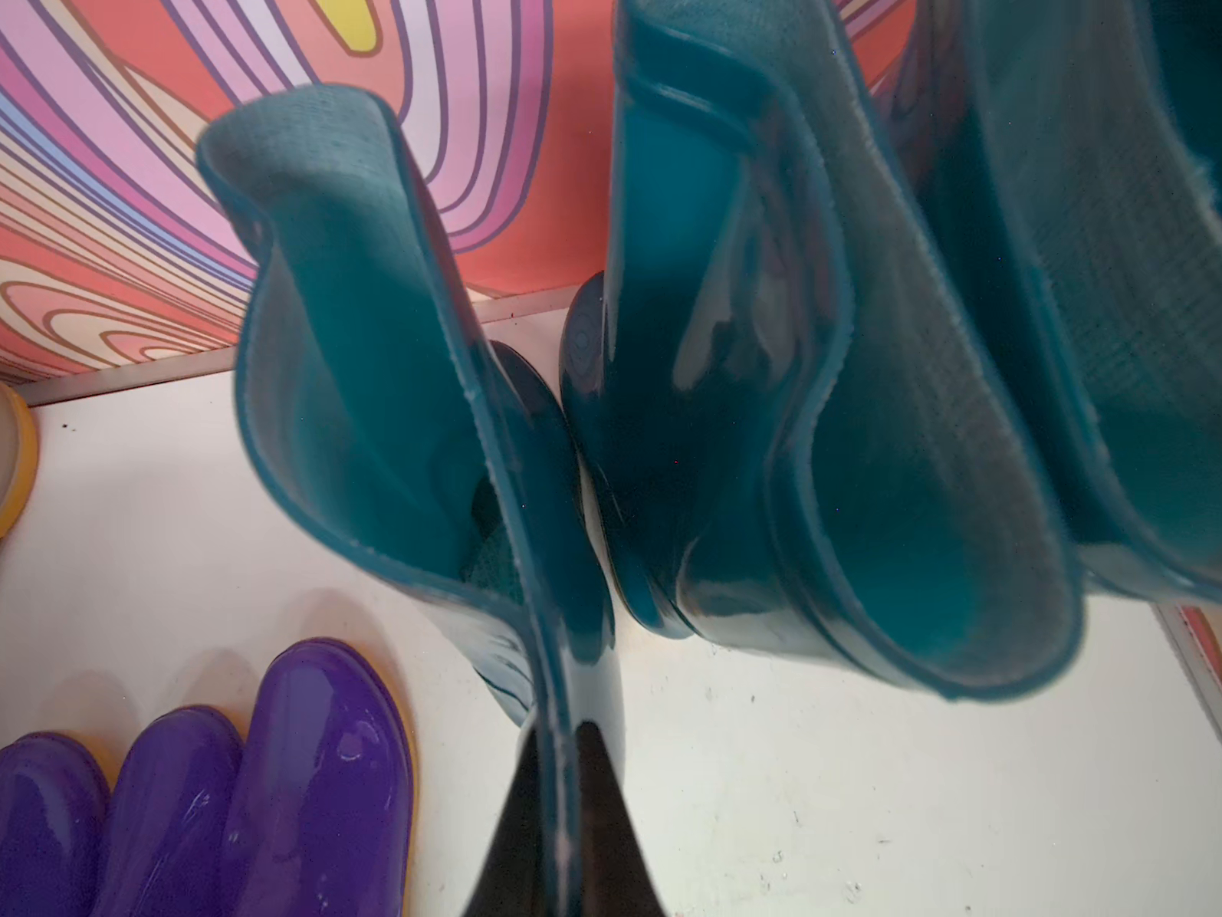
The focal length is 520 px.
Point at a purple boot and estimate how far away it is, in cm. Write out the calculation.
Position in the image: (316, 845)
Endpoints: (238, 775), (413, 792)
Size in the image = sqrt((413 - 238)^2 + (792 - 775)^2) = 176 px
Actual size ≈ 9.1 cm
Distance = focal length * actual size / size in the image = 520 * 9.1 / 176 = 26.9 cm
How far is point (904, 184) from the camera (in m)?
0.097
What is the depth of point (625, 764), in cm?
29.8
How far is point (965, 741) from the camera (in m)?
0.298
